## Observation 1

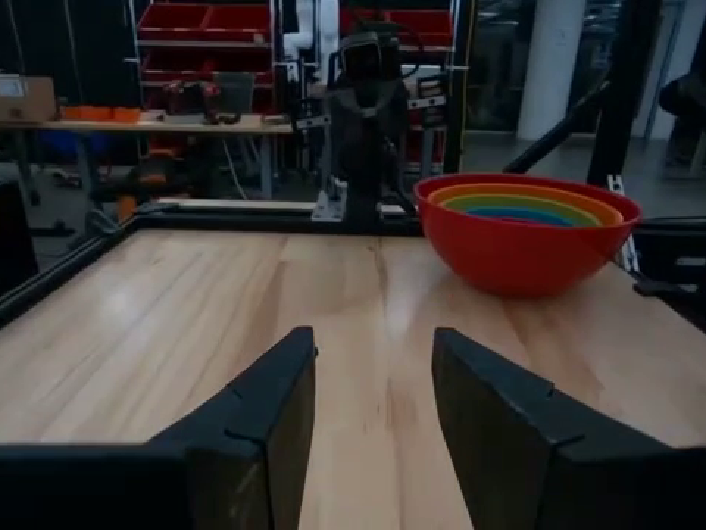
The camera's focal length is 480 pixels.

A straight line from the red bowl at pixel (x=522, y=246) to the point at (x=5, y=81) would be 11 feet long.
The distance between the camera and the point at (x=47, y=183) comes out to 13 feet.
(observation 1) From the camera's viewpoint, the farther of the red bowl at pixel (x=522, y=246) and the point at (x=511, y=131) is the point at (x=511, y=131).
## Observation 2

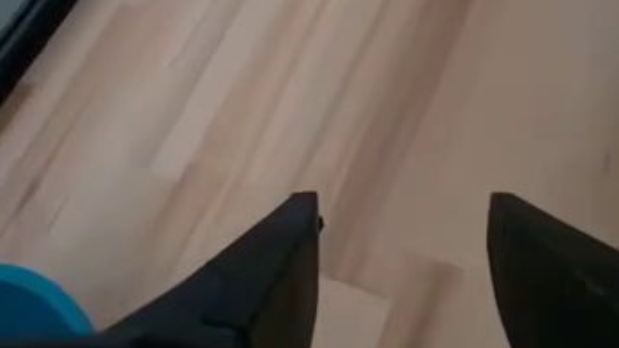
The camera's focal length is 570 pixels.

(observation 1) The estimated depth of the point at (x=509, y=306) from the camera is 2 feet.
